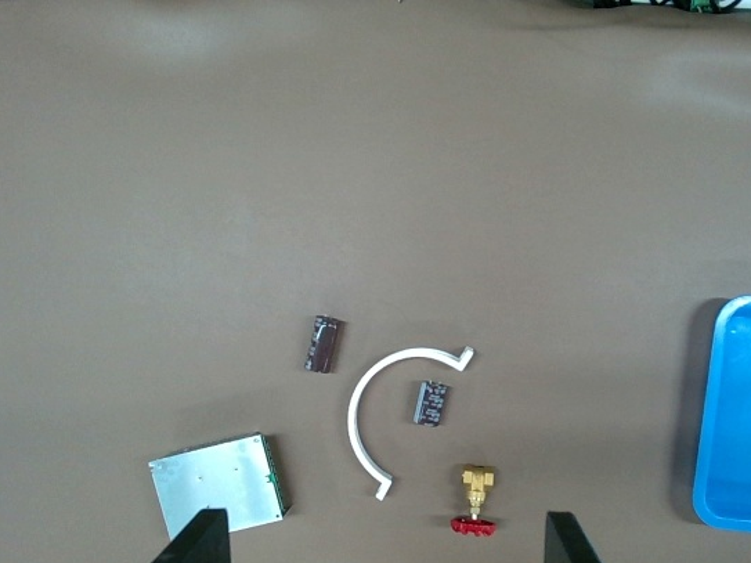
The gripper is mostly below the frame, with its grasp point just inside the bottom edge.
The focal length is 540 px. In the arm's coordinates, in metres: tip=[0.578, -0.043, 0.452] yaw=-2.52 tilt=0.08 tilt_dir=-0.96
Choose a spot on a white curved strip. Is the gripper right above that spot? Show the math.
White curved strip: at (430, 353)
Where the gripper would land: (412, 389)
Error right in the picture ≈ 0.021 m
Error up in the picture ≈ 0.041 m
Picture right, in the arm's axes = (cos(yaw), sin(yaw)) = (cos(-2.52), sin(-2.52)) = (-0.813, -0.582)
Picture up, in the arm's axes = (-sin(yaw), cos(yaw)) = (0.582, -0.813)
Move = error right * picture right + error up * picture up = 0.021 * (-0.813, -0.582) + 0.041 * (0.582, -0.813) = (0.007, -0.046) m
Target = tip + move = (0.578, -0.043) + (0.007, -0.046) = (0.585, -0.089) m
Distance to move = sqrt(0.007^2 + (-0.046)^2) = 0.047 m
Lined up (within 0.02 m)? 0.047 >= 0.02, so no
